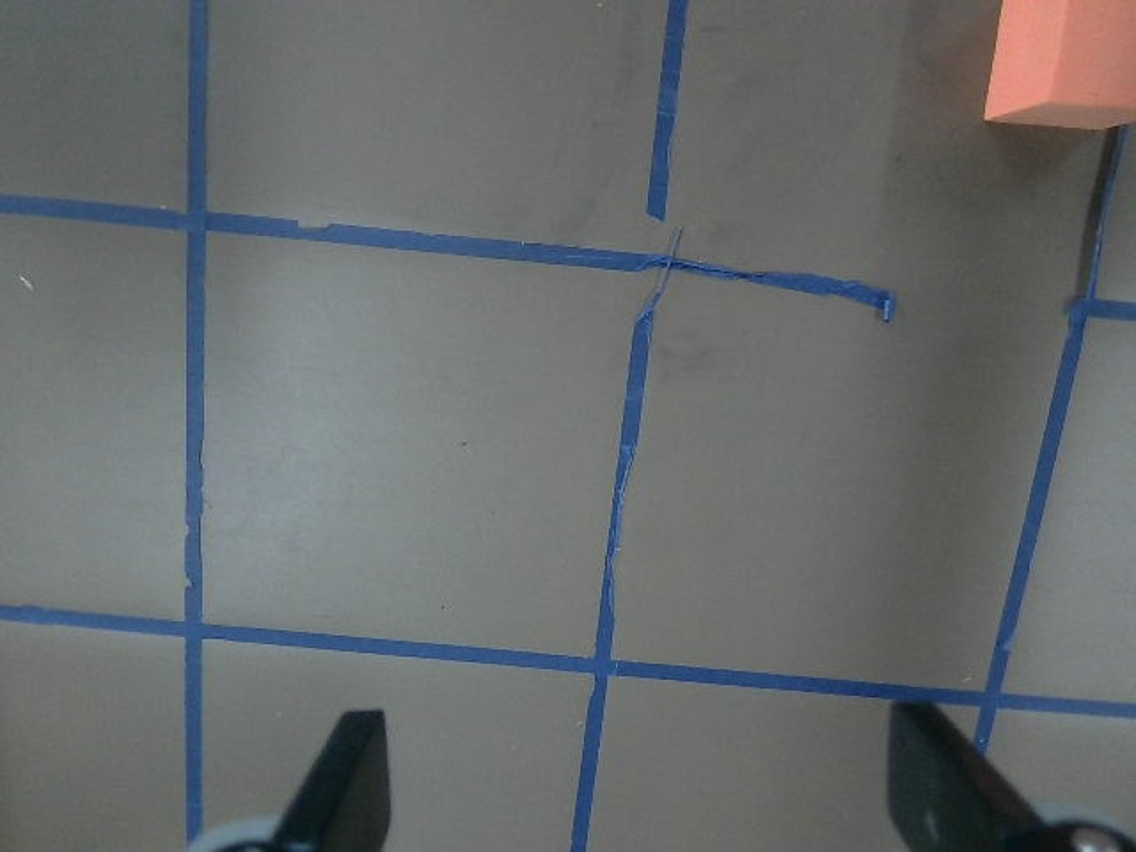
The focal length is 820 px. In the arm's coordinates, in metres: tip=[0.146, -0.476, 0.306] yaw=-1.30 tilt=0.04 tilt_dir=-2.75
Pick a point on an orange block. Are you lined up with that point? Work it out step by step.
Orange block: at (1067, 64)
Spot straight below the gripper: (593, 450)
Error right in the image ~ 0.217 m
Error up in the image ~ 0.185 m
Image right, in the arm's axes = (cos(yaw), sin(yaw)) = (cos(-1.30), sin(-1.30)) = (0.267, -0.964)
Image up, in the arm's axes = (-sin(yaw), cos(yaw)) = (0.964, 0.267)
Move = error right * image right + error up * image up = 0.217 * (0.267, -0.964) + 0.185 * (0.964, 0.267) = (0.236, -0.160) m
Goal = tip + move = (0.146, -0.476) + (0.236, -0.160) = (0.382, -0.636) m
Distance to move = sqrt(0.236**2 + (-0.160)**2) = 0.285 m
Lined up (within 0.02 m)? 0.285 >= 0.02, so no
